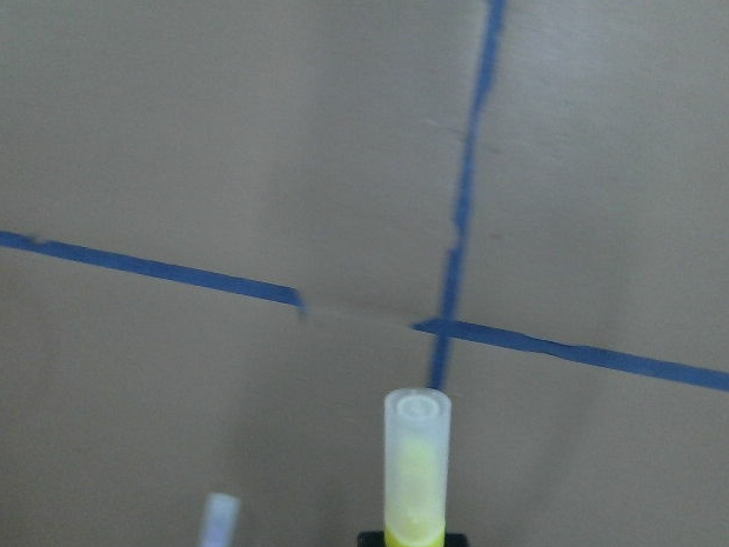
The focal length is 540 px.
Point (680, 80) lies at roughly 12.1in from the camera.
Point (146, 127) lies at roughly 13.7in from the camera.
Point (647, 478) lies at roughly 11.7in from the camera.
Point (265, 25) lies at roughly 13.4in from the camera.
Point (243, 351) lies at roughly 13.0in from the camera.
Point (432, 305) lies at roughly 12.5in from the camera.
